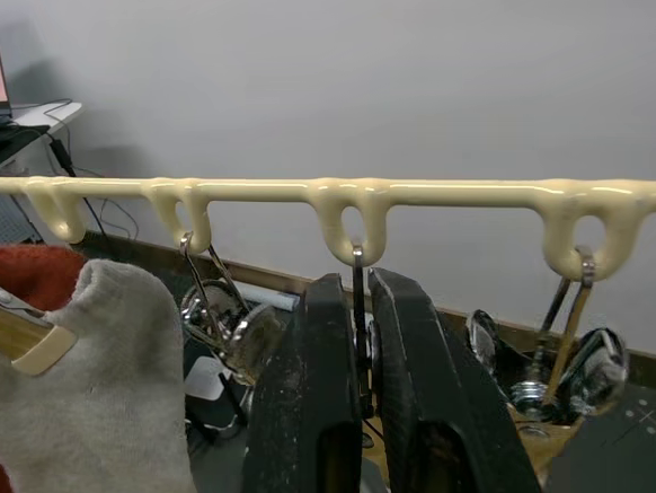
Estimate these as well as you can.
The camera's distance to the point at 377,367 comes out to 0.078 m.
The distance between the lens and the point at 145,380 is 0.166 m.
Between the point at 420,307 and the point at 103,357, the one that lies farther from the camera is the point at 103,357.
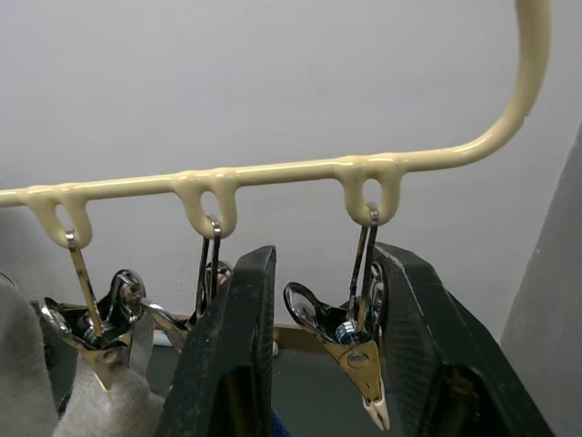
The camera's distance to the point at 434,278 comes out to 0.077 m.
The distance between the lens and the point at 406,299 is 0.075 m.
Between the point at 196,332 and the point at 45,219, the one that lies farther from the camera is the point at 45,219.
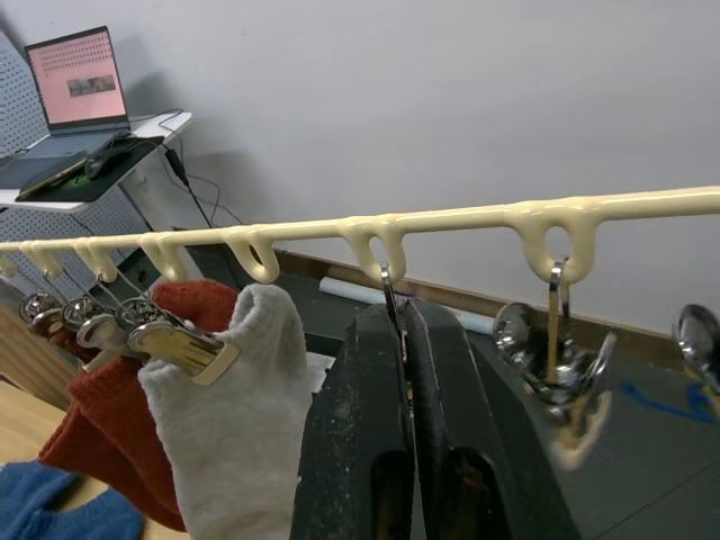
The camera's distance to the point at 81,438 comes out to 0.199 m.
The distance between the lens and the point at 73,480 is 0.365 m.
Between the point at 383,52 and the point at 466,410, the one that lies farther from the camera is the point at 383,52.
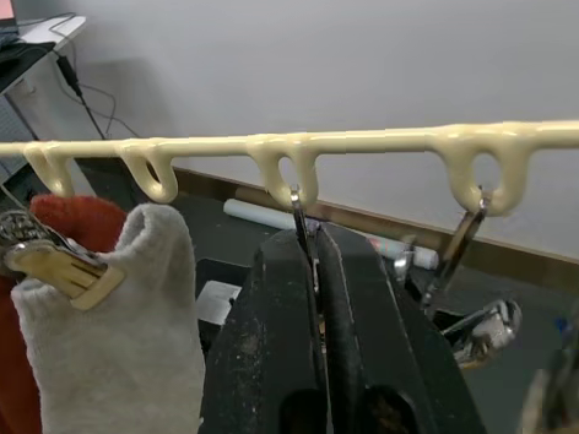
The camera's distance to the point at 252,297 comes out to 0.074 m.
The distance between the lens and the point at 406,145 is 0.101 m.
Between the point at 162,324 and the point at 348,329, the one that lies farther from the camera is the point at 162,324.
